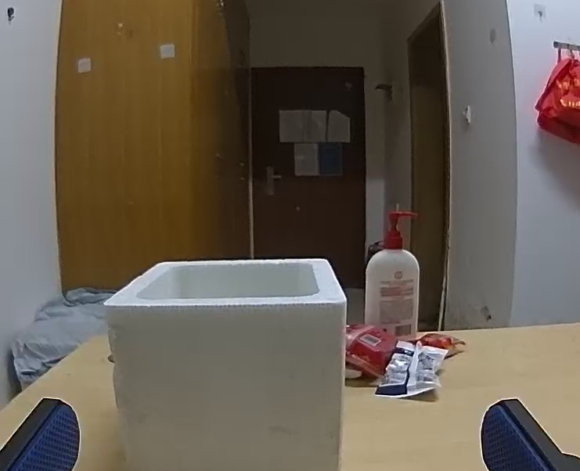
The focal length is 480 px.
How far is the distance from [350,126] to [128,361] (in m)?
4.19

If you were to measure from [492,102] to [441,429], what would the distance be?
183.9 centimetres

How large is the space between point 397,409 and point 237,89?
3.21m

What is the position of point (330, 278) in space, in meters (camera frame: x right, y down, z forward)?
(0.034, 0.036, 0.404)

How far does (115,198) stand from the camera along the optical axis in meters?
1.85

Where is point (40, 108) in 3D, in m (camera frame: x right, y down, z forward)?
(-0.973, -0.512, 1.668)

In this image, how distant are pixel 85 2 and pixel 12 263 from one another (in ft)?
3.72

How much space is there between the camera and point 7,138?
4.757ft

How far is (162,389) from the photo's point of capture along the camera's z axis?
1.077 feet

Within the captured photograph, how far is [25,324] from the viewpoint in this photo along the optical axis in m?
1.55

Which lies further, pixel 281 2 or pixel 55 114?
pixel 281 2

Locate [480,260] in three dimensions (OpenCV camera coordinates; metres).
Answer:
(0.893, 0.108, 2.132)

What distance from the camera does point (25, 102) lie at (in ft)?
5.11

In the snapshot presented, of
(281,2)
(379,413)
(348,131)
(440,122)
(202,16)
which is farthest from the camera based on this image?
(348,131)

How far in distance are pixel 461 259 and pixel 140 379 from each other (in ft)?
7.51

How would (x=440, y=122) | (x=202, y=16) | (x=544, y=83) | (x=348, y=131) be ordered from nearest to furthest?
(x=544, y=83) < (x=202, y=16) < (x=440, y=122) < (x=348, y=131)

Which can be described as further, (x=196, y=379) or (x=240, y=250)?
(x=240, y=250)

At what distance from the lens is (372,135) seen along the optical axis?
4323mm

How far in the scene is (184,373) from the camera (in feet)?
1.07

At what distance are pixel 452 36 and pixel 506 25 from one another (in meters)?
0.69

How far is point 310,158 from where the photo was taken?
4.36 m

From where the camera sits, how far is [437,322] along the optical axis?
295.5cm

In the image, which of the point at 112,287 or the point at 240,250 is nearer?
the point at 112,287
